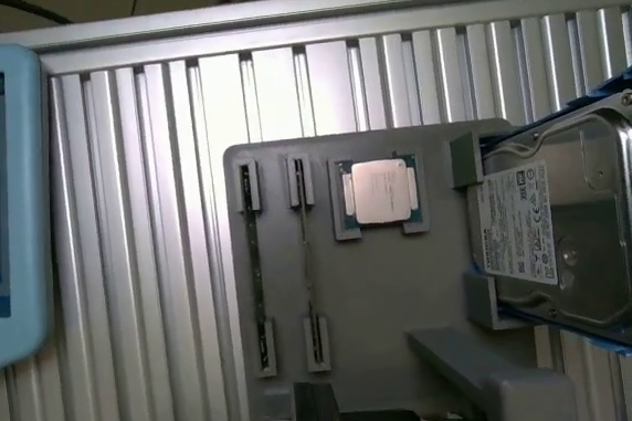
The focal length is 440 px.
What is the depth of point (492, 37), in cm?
31.7
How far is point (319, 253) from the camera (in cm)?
30.8
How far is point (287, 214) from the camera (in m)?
0.31
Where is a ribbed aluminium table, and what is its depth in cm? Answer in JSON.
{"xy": [146, 238], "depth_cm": 31.6}
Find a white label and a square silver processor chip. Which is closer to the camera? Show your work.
White label: pixel (549, 228), depth ≈ 21.2 cm
Square silver processor chip: pixel (383, 193), depth ≈ 29.5 cm
Comparison: 21.2 < 29.5
Closer to the camera: white label
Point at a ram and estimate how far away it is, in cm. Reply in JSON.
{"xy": [255, 263], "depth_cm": 30.1}
